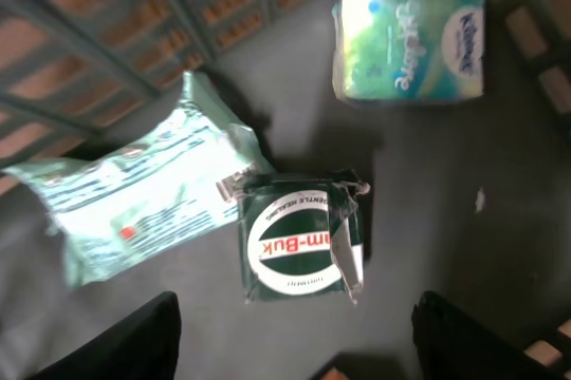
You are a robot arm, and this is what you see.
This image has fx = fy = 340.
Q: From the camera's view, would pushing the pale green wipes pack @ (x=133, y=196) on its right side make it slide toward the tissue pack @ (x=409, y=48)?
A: no
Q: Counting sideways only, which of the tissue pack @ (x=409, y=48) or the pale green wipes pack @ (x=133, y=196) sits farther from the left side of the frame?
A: the tissue pack
